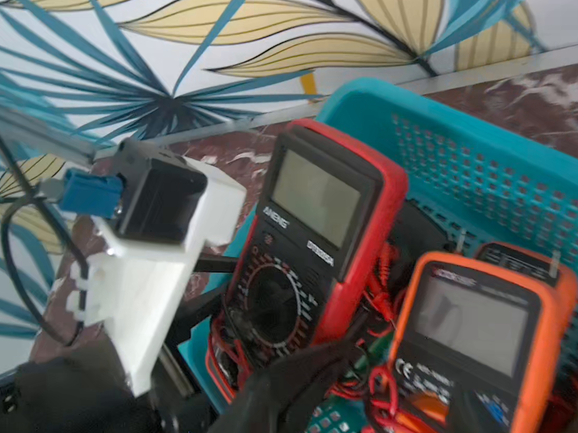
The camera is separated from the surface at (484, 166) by 22.0 centimeters.
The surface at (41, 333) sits 62.6 centimeters from the camera.
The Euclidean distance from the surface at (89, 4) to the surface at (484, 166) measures 41.6 centimeters.
